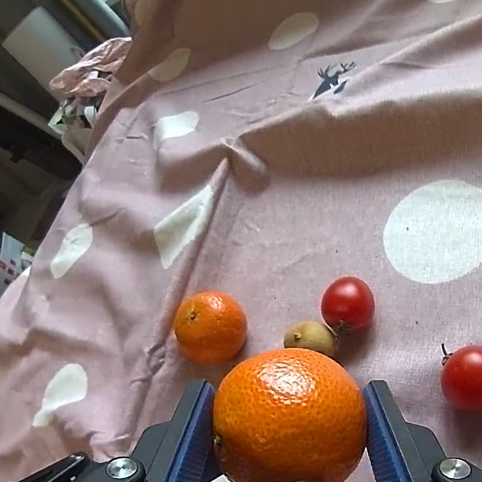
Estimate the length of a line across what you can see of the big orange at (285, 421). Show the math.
Physical size ≈ 4.1 cm
Edges: (213, 434), (365, 408)
Size in the image = √((365 - 213)² + (434 - 408)²) = 154 px
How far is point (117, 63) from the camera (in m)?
0.629
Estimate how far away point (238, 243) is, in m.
0.293
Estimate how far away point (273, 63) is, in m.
0.413
